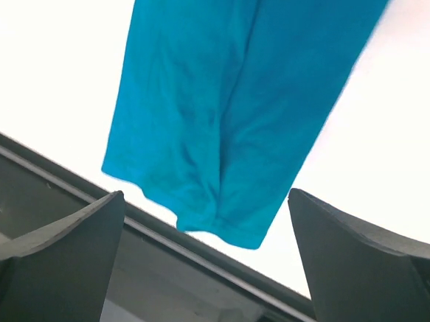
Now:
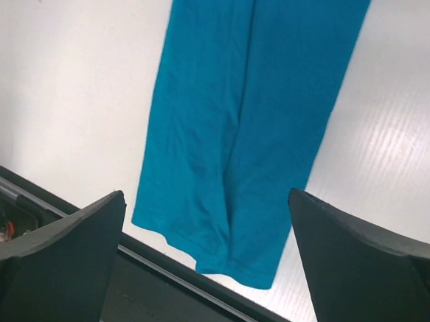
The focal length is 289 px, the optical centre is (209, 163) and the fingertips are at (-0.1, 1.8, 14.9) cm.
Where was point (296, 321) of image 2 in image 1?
[282, 282]
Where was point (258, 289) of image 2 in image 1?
[245, 249]
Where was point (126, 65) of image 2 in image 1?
out of view
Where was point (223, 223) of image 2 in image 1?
[214, 178]
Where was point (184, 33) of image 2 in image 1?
out of view
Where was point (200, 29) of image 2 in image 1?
out of view
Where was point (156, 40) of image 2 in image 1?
out of view
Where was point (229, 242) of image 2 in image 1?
[218, 198]
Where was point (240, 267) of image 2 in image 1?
[227, 225]
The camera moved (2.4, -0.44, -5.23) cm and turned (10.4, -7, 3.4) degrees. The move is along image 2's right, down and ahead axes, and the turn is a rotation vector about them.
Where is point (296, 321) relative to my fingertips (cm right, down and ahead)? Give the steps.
Match in image 1: (282, 282)
Lens distortion: small
Corrected for the turn = (282, 282) rotated by (-10.4, 7, -3.4) degrees = (340, 350)
Disparity in x = 340 - 296 = 44 px
Pixels from centre = 340 - 209 = 131 px
Depth = (focal length * move right - pixels from centre * move ahead) / disparity = (289 * 2.4 - 131 * (-5.23)) / 44 = (693.6 - (-685.13)) / 44 = 1378.73 / 44 = 31.3 cm
Right of the camera ≈ 9.6 cm
Down from the camera ≈ 17.4 cm
Offset = (right, down, depth) - fingertips = (9.6, 17.4, 31.3) - (-0.1, 1.8, 14.9) = (9.7, 15.6, 16.4) cm
Between the fingers? no
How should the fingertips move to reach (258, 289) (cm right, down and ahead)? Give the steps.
Match in image 1: (245, 249)
Lens distortion: small
Corrected for the turn = (245, 249) rotated by (-10.4, 7, -3.4) degrees = (293, 309)
Disparity in x = 293 - 258 = 35 px
Pixels from centre = 293 - 209 = 84 px
Depth = (focal length * move right - pixels from centre * move ahead) / disparity = (289 * 2.4 - 84 * (-5.23)) / 35 = (693.6 - (-439.32)) / 35 = 1132.92 / 35 = 32.4 cm
Right of the camera ≈ 5.6 cm
Down from the camera ≈ 14.2 cm
Offset = (right, down, depth) - fingertips = (5.6, 14.2, 32.4) - (-0.1, 1.8, 14.9) = (5.7, 12.4, 17.5) cm
Between the fingers? no
